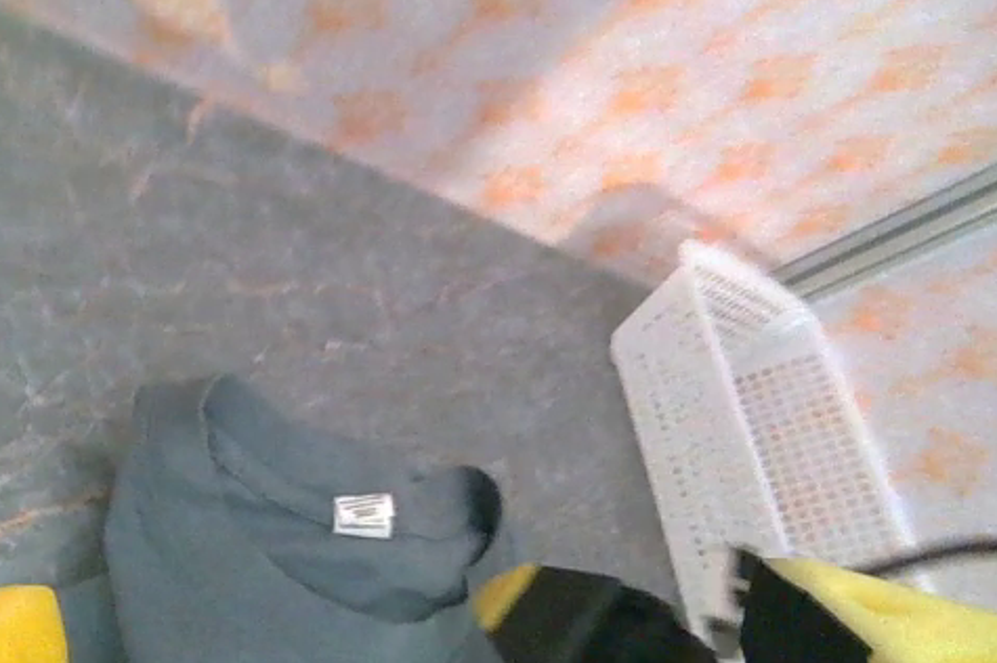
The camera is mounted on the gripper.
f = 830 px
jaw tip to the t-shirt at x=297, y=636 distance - 9.8 inches
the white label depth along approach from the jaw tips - 8.5 inches
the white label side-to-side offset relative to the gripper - 0.7 inches left
